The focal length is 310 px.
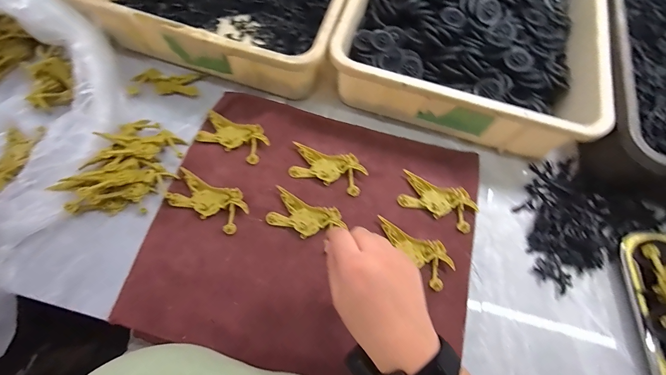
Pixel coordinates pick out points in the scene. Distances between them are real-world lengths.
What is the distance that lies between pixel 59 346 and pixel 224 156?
0.516m

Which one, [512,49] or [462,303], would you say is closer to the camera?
[462,303]

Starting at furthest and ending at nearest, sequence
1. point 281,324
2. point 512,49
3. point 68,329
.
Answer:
1. point 68,329
2. point 512,49
3. point 281,324

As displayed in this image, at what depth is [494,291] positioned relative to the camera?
388mm

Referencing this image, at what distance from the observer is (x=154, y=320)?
0.347 m

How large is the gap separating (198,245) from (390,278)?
250 millimetres

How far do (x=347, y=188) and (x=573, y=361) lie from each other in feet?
1.108

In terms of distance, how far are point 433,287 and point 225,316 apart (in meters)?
0.248

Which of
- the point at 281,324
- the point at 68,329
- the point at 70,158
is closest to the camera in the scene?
the point at 281,324

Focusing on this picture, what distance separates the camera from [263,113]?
0.459 m

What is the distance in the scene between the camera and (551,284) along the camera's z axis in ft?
1.286

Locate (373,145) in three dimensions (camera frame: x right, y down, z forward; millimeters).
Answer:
(59, -62, 453)

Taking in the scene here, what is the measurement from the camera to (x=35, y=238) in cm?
37.5

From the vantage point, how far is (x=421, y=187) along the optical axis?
1.387 ft

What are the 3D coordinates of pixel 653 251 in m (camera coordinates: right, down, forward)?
(0.393, 0.079, 0.379)

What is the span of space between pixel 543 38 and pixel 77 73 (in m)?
0.672

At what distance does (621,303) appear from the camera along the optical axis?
38.6 centimetres

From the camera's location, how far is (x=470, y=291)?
38.6 centimetres

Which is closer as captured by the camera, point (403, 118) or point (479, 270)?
point (479, 270)

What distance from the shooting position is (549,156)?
1.507 feet

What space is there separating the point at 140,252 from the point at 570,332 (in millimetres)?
529

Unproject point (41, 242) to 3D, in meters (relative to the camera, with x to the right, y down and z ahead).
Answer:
(-0.357, 0.068, 0.378)
